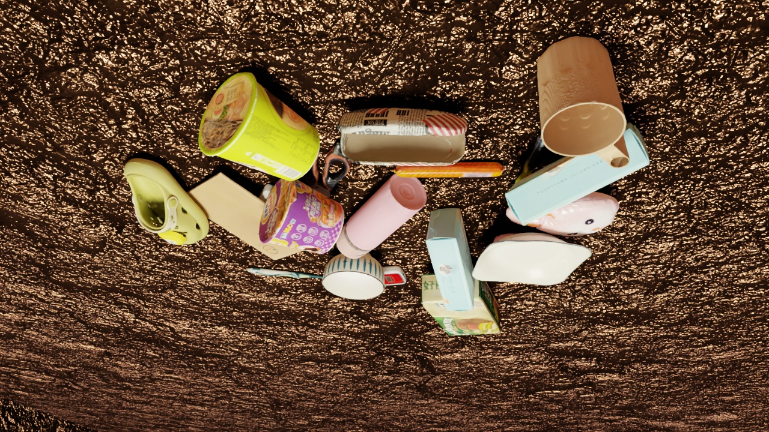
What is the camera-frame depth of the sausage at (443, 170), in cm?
79.1
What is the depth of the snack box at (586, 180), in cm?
70.7
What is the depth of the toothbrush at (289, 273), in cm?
112.6
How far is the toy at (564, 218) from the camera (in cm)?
82.9
